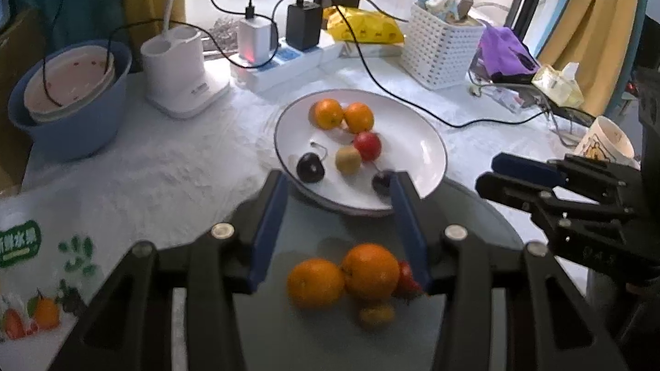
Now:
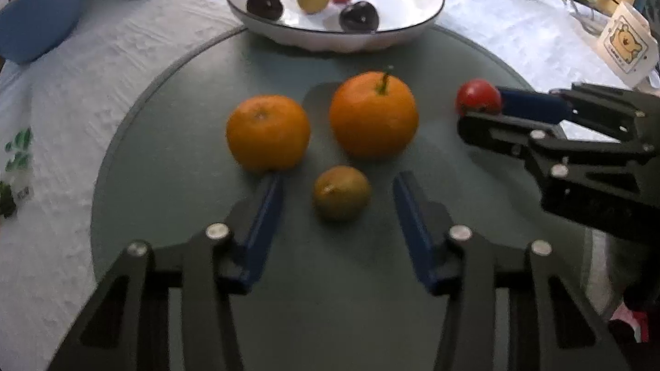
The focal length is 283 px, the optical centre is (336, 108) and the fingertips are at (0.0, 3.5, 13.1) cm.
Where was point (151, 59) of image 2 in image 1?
[209, 199]
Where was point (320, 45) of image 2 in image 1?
[359, 213]
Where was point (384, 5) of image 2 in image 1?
[401, 164]
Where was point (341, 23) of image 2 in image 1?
[372, 192]
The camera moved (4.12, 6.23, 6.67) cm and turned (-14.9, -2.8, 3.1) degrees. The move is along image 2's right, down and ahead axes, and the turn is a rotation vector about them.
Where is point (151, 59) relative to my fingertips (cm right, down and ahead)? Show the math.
In image 1: (209, 199)
Lens distortion: too large to triangulate
Depth: about 17.8 cm
Right of the camera: about -13.9 cm
Down from the camera: about -3.7 cm
Offset = (right, down, depth) - fingertips = (-13.9, -3.7, 17.8) - (0.0, 3.5, 13.1) = (-13.9, -7.2, 4.7) cm
If I closed now, would that point be between the fingertips? no
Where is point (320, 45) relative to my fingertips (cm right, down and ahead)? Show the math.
In image 1: (359, 213)
Lens distortion: too large to triangulate
Depth: about 16.6 cm
Right of the camera = (x - centre x) * depth / focal length = (320 - 336) * 16.6 / 283 = -0.9 cm
Down from the camera = (y - centre y) * depth / focal length = (45 - 108) * 16.6 / 283 = -3.7 cm
Offset = (right, down, depth) - fingertips = (-0.9, -3.7, 16.6) - (0.0, 3.5, 13.1) = (-0.9, -7.2, 3.5) cm
If I closed now, would that point be between the fingertips? no
